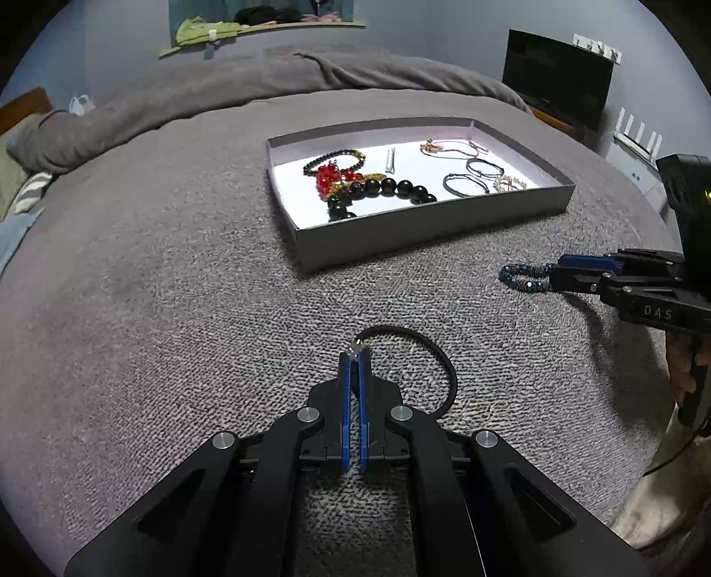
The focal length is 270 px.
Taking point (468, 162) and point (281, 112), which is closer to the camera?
point (468, 162)

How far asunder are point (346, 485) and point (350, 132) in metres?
0.33

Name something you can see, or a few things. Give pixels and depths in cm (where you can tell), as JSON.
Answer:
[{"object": "shallow grey tray", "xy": [422, 227], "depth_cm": 17.3}, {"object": "black cord bracelet", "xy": [447, 369]}, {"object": "folded grey duvet", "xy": [267, 80], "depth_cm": 51.8}, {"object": "dark screen", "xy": [556, 76]}]

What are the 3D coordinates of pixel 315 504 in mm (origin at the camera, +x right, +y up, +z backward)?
(-16, -83, -83)

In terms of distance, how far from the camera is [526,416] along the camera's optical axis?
10.6 cm

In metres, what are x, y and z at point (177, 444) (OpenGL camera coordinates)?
(-0.083, -0.070, -0.093)

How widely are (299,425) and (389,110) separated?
0.54 m

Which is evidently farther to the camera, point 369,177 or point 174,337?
point 369,177

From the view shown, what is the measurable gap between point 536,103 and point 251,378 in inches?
71.33

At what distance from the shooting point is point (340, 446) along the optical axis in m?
0.07

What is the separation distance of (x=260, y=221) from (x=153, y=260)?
99 mm

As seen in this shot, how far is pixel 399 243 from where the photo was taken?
0.18m

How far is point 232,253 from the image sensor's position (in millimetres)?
187

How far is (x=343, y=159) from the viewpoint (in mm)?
278

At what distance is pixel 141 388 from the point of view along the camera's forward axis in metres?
0.11

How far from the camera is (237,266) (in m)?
0.18

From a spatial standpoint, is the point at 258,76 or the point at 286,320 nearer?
the point at 286,320

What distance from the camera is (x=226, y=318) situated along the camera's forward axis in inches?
5.81
